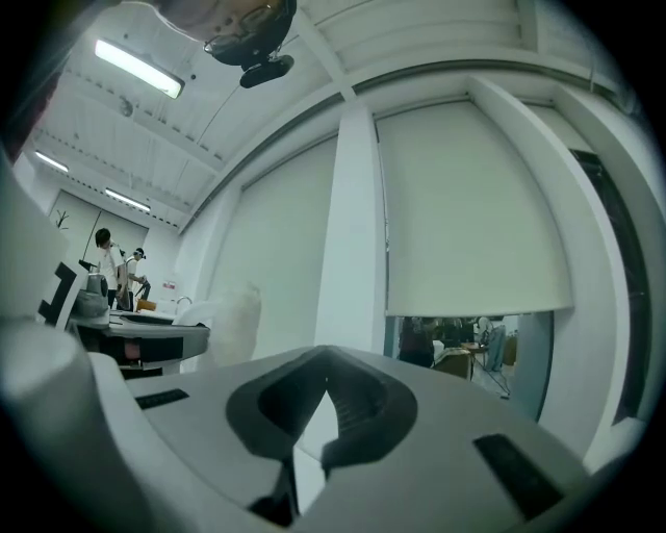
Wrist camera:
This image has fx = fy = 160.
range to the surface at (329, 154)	41.6 inches
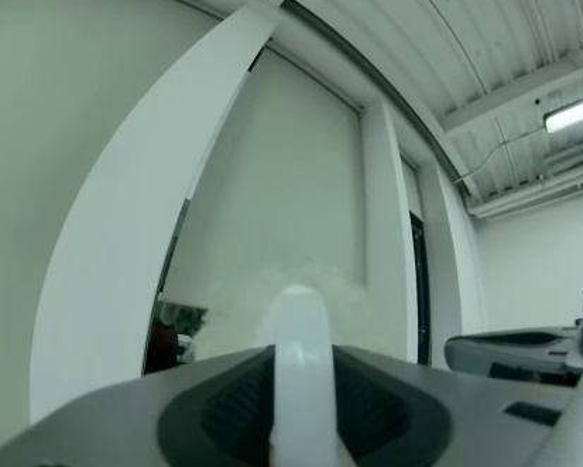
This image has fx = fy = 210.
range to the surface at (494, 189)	87.4 inches
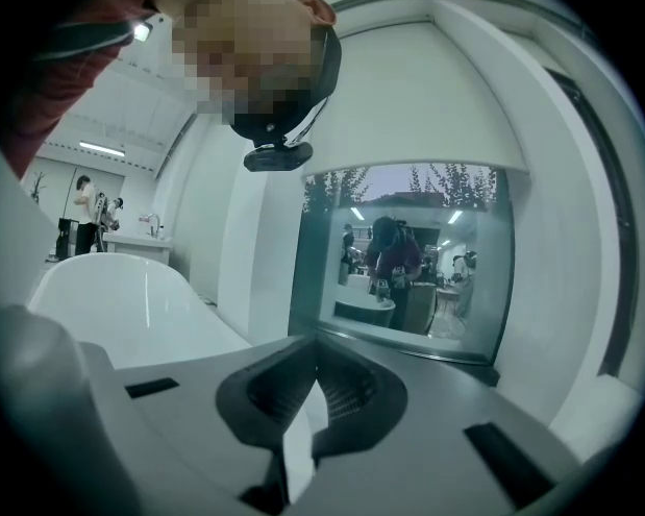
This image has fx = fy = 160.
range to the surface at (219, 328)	16.8 inches
